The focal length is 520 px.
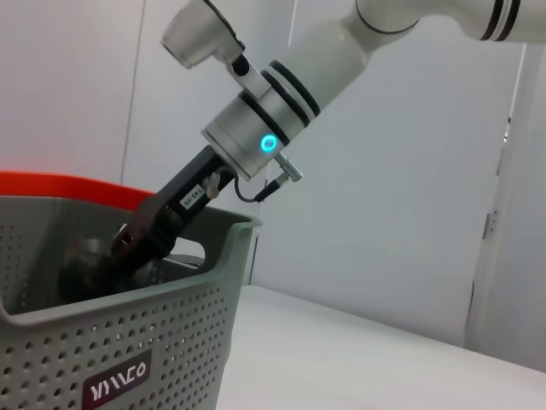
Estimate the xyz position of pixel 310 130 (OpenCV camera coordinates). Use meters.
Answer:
(0.079, -0.142, 0.939)

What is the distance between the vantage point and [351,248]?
36.27 inches

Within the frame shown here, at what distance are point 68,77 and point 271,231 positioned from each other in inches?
20.55

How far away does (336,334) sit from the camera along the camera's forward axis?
79.6 centimetres

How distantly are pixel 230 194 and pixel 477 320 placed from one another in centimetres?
46.2

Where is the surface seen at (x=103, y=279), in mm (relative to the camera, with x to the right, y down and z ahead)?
(-156, 68, 497)

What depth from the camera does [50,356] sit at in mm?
267

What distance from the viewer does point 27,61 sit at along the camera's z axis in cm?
49.8

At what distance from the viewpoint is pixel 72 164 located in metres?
0.570

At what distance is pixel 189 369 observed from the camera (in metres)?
0.392

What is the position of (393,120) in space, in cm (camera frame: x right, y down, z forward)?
(21.3, -14.8, 87.9)

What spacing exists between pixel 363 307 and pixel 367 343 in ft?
0.483

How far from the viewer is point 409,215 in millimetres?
878

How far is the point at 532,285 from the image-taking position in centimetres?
83.8

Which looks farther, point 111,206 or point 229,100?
point 229,100

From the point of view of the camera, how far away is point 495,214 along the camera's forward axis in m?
0.852

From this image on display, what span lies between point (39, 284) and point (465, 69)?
27.12 inches

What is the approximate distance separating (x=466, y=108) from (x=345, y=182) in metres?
0.226

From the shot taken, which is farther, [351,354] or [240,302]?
[240,302]

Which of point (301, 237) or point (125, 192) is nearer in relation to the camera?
point (125, 192)

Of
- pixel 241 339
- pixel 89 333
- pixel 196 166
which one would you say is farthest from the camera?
pixel 241 339

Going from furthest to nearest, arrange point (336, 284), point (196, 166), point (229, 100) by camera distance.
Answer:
1. point (336, 284)
2. point (229, 100)
3. point (196, 166)

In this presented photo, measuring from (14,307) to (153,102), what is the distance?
0.957 ft
